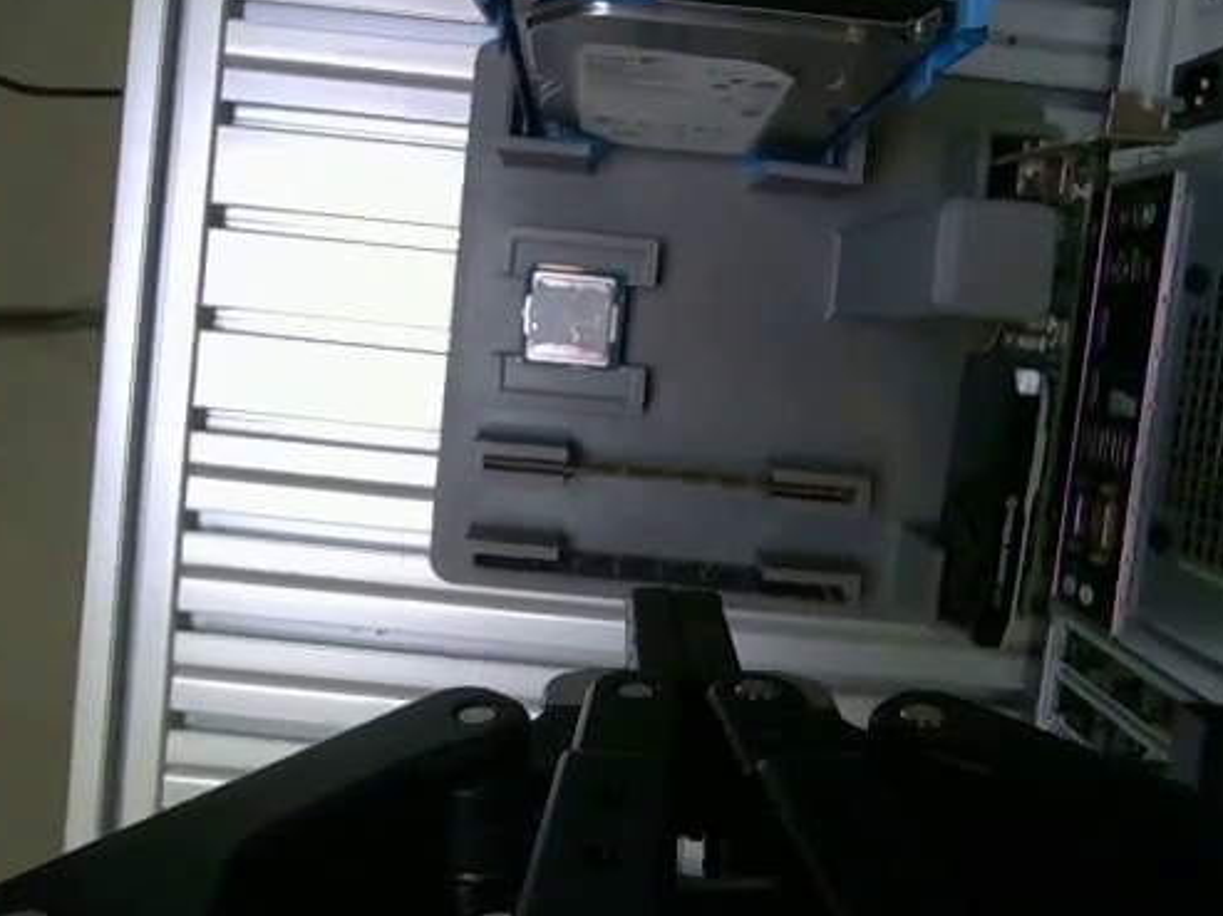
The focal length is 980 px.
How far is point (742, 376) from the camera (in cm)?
37.1
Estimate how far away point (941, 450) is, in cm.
37.2
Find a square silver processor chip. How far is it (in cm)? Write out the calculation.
Location: (571, 311)
Edges: (525, 313), (622, 322)
Size in the image = √((622 - 525)² + (322 - 313)²) = 97 px
Real size ≈ 3.5 cm
Distance = focal length × real size / size in the image = 980 × 3.5 / 97 = 35.4 cm
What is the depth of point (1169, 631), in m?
0.301
